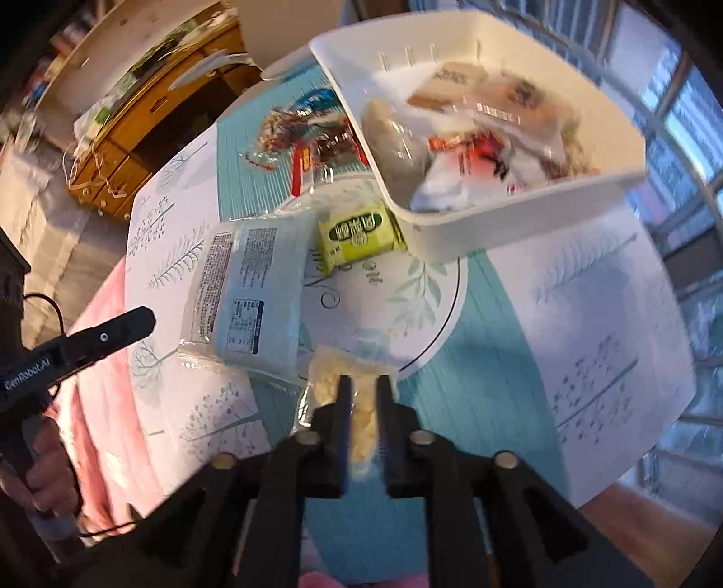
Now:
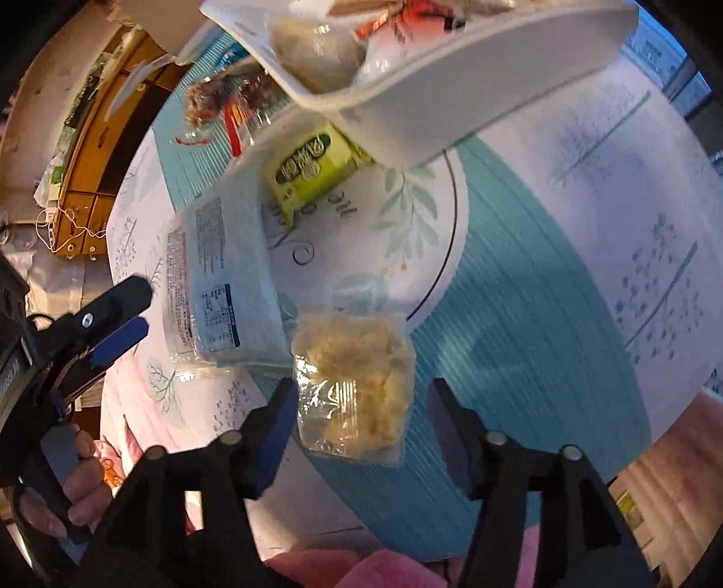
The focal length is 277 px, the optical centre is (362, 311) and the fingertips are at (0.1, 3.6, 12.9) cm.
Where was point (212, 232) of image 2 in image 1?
[260, 254]
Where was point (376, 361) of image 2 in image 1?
[370, 395]
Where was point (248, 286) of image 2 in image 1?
[279, 309]
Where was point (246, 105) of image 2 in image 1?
[319, 156]
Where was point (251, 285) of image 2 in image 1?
[282, 309]
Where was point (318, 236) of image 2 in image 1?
[347, 290]
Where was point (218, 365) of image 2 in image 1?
[225, 363]
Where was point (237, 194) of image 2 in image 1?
[292, 232]
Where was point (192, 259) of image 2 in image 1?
[233, 268]
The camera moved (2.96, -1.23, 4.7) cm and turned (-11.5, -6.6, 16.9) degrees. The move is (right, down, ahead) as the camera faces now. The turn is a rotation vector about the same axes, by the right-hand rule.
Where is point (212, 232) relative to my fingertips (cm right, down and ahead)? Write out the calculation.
Match in image 1: (260, 254)
Lens distortion: too large to triangulate
Depth ≈ 17.5 cm
Right of the camera ≈ -11.0 cm
Down from the camera ≈ -5.8 cm
From the fingertips = (right, down, depth) - fingertips = (-11.0, -5.8, 17.5) - (0.1, 3.6, 12.9) = (-11.1, -9.4, 4.6) cm
If I closed now, would that point be between the fingertips? no
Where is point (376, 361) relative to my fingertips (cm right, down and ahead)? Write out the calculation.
Match in image 1: (370, 395)
Lens distortion: small
With the camera's turn undone = (370, 395) rotated by (11.5, 6.6, -16.9) degrees = (417, 328)
Parallax in x = 417 - 376 = 41 px
Pixels from centre = 417 - 362 = 55 px
Depth = (focal length · move right - pixels from centre · move ahead) / parallax = (277 · 2.96 - 55 · 4.7) / 41 = (819.92 - 258.5) / 41 = 561.42 / 41 = 13.7 cm
Right of the camera = (x - centre x) · depth / focal length = (376 - 362) · 13.7 / 277 = 0.7 cm
Down from the camera = (y - centre y) · depth / focal length = (361 - 311) · 13.7 / 277 = 2.5 cm
From the fingertips = (right, down, depth) - fingertips = (0.7, 2.5, 13.7) - (0.1, 3.6, 12.9) = (0.6, -1.1, 0.8) cm
If I closed now, would that point be between the fingertips? maybe
